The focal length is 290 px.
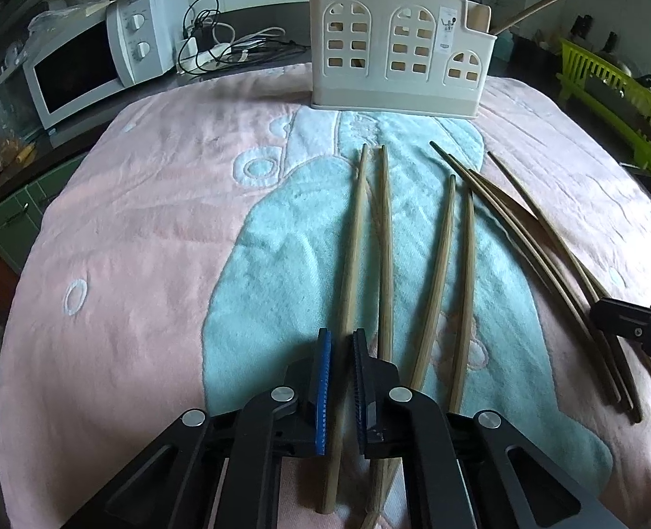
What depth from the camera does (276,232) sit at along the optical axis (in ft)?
0.553

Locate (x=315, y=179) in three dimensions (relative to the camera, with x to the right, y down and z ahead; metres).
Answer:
(-0.008, -0.060, 0.198)

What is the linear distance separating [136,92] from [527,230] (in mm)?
745

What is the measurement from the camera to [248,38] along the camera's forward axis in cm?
63.2

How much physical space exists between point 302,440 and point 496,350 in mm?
110

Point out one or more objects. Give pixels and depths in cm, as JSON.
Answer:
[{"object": "white utensil caddy", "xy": [397, 58], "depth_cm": 22.3}, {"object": "single chopstick", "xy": [352, 261], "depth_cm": 15.2}]

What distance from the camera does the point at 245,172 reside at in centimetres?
20.6

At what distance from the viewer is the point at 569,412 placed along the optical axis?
3.79 inches

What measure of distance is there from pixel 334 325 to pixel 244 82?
37.8cm

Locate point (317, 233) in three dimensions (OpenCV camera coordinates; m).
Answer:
(-0.005, -0.018, 0.168)

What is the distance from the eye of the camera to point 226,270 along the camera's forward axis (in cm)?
15.4

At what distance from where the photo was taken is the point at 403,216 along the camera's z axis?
0.577 feet

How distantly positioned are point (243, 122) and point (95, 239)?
17.8 centimetres

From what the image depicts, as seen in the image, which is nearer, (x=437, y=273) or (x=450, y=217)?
(x=437, y=273)

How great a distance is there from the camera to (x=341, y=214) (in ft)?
0.580

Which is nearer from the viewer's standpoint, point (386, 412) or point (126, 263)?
point (386, 412)

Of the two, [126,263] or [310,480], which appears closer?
[310,480]

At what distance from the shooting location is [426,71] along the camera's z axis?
23.2cm
